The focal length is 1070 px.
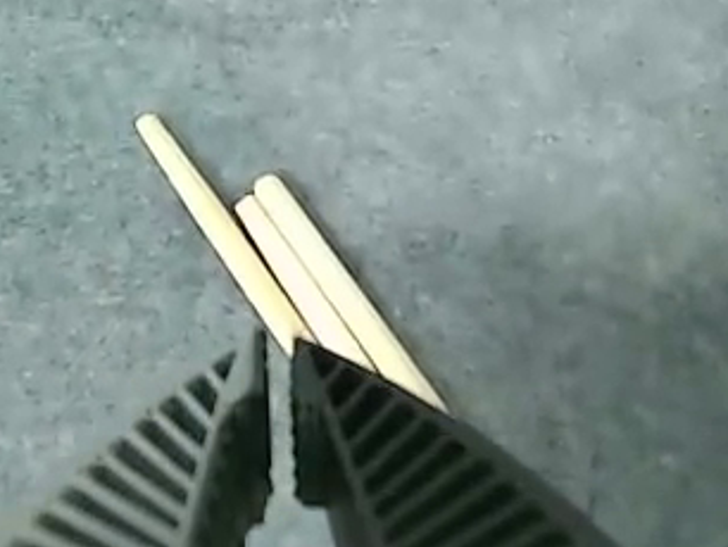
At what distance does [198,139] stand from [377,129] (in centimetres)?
3.3

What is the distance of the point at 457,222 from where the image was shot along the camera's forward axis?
0.188 meters

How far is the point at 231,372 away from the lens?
0.120 m

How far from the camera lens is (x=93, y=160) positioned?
20.0cm

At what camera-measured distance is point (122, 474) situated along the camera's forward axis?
0.103m

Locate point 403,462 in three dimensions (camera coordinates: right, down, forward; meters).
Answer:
(0.004, 0.018, 0.107)

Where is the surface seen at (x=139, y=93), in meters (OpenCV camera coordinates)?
(-0.043, -0.034, 0.201)

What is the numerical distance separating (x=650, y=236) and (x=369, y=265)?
0.048m

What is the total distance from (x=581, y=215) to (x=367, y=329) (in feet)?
0.138

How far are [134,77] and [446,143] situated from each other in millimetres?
61

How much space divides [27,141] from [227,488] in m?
0.116

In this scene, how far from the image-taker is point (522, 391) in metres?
0.181

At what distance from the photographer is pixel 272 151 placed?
0.196 metres

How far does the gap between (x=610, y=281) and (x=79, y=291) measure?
94 mm

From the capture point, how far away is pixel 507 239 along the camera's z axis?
18.7 cm

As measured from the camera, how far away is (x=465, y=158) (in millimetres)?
191

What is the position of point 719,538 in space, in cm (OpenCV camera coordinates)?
(5.6, 4.1, 17.3)

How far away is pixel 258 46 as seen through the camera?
0.200 m
